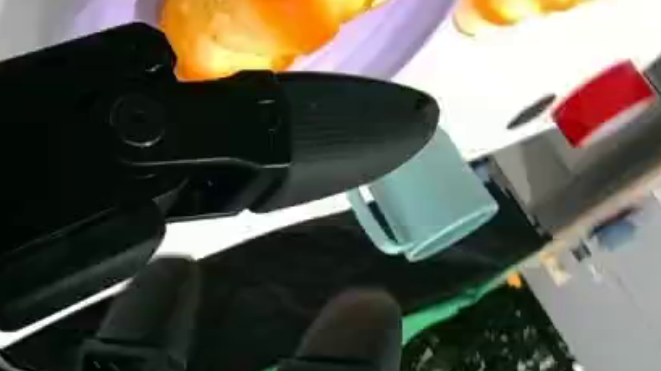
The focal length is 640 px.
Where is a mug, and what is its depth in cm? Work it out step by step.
Pixel: (433, 200)
Edge pixels: (370, 240), (471, 170)
Size in the image = sqrt((471 - 370)**2 + (240 - 170)**2) = 123 px
Real size ~ 9.2 cm
Distance = focal length * real size / size in the image = 640 * 9.2 / 123 = 47.9 cm
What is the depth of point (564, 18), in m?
0.463
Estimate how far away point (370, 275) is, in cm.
100.3
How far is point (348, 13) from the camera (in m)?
0.214
